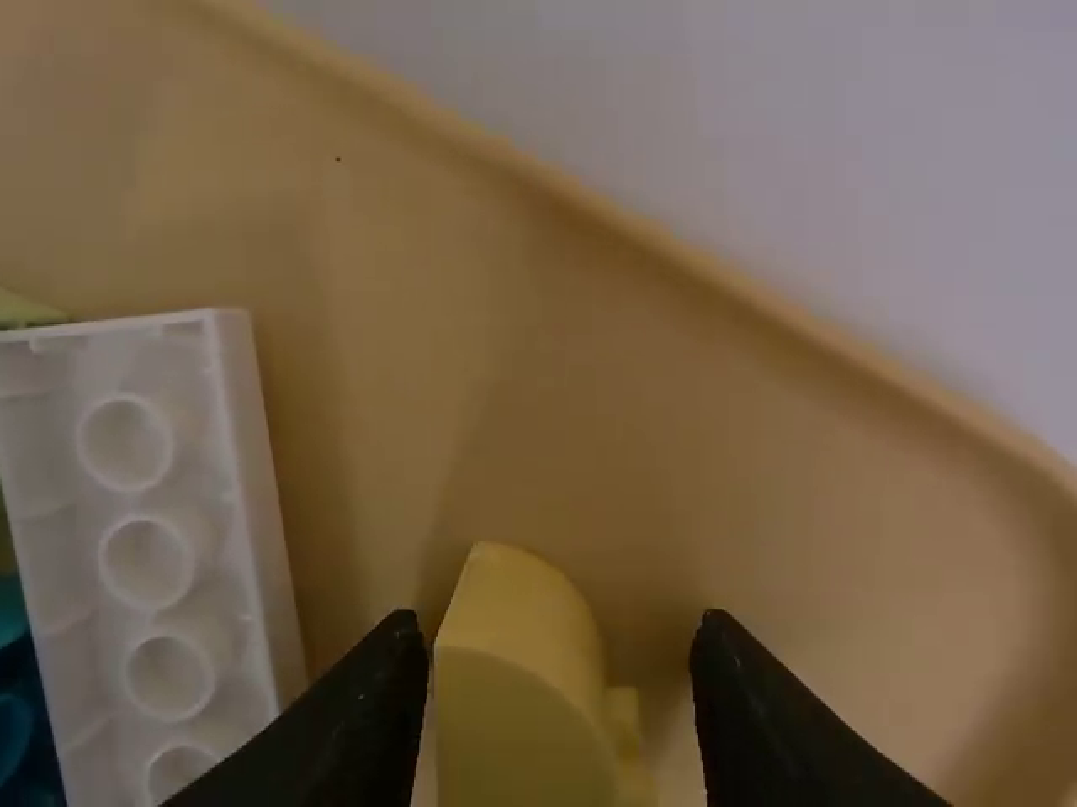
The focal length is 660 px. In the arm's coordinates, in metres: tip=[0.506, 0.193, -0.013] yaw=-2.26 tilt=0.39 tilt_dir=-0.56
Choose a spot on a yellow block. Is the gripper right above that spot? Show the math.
Yellow block: at (525, 673)
Where the gripper would land: (556, 648)
Offset right in the picture ≈ -0.002 m
Offset up in the picture ≈ 0.007 m (measured in the arm's xy plane; from this camera angle, the point appears below the landing spot)
Picture right, in the arm's axes = (cos(yaw), sin(yaw)) = (cos(-2.26), sin(-2.26)) = (-0.636, -0.772)
Picture up, in the arm's axes = (-sin(yaw), cos(yaw)) = (0.772, -0.636)
Move = offset right * picture right + offset up * picture up = -0.002 * (-0.636, -0.772) + 0.007 * (0.772, -0.636) = (0.007, -0.003) m
Goal = tip + move = (0.506, 0.193) + (0.007, -0.003) = (0.513, 0.190) m
Distance to move = sqrt(0.007^2 + (-0.003)^2) = 0.008 m
Lined up (within 0.02 m)? 0.008 < 0.02, so yes
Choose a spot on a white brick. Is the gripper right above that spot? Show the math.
White brick: at (253, 505)
Where the gripper would land: (556, 648)
Offset right in the picture ≈ -0.038 m
Offset up in the picture ≈ 0.023 m
Picture right, in the arm's axes = (cos(yaw), sin(yaw)) = (cos(-2.26), sin(-2.26)) = (-0.636, -0.772)
Picture up, in the arm's axes = (-sin(yaw), cos(yaw)) = (0.772, -0.636)
Move = offset right * picture right + offset up * picture up = -0.038 * (-0.636, -0.772) + 0.023 * (0.772, -0.636) = (0.042, 0.015) m
Goal = tip + move = (0.506, 0.193) + (0.042, 0.015) = (0.548, 0.208) m
Distance to move = sqrt(0.042^2 + 0.015^2) = 0.045 m
Lined up (within 0.02 m)? 0.045 >= 0.02, so no
